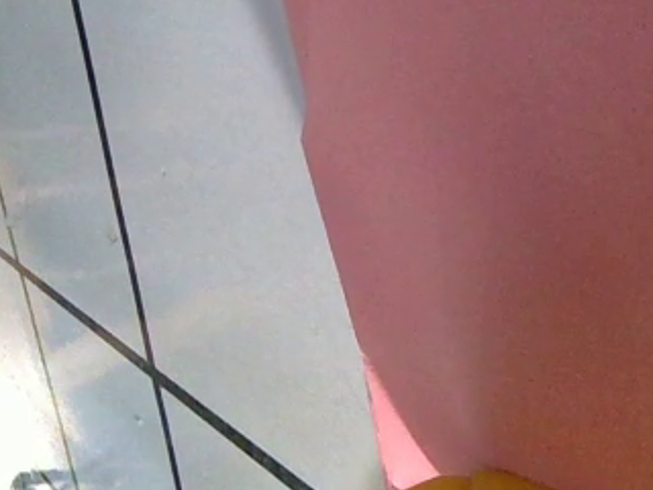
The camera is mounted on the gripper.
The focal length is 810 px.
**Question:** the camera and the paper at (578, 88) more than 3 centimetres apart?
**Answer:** yes

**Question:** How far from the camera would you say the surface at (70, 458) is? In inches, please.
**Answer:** 11.3 inches

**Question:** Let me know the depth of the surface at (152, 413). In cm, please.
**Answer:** 19.3 centimetres

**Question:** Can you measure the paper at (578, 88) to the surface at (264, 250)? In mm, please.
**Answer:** 67 millimetres

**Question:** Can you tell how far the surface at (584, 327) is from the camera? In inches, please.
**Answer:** 2.8 inches

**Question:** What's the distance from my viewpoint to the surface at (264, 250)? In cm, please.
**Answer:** 12.2 centimetres

